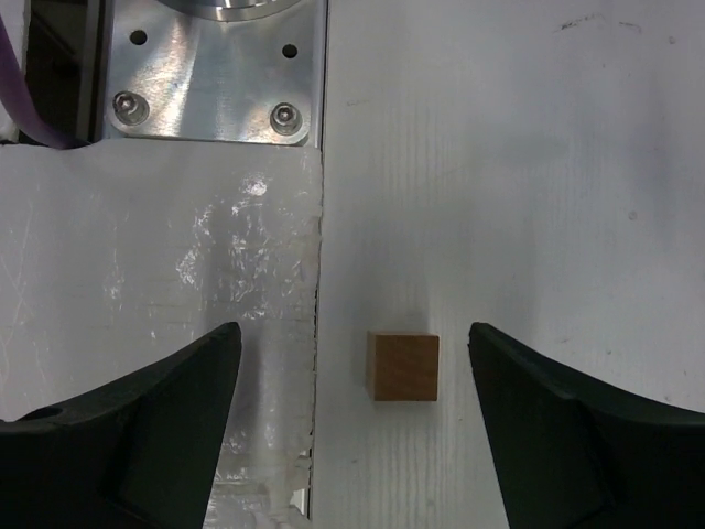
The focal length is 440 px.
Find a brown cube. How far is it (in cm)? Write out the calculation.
Location: (404, 367)
Opposite edges: (402, 333), (402, 401)
Size in pixels = 401 - 333 = 68 px
Actual size ≈ 2.5 cm
Distance = focal length × actual size / size in pixels = 440 × 2.5 / 68 = 16.2 cm
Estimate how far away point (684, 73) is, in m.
0.211
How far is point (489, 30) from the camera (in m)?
0.202
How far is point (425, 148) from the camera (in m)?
0.192
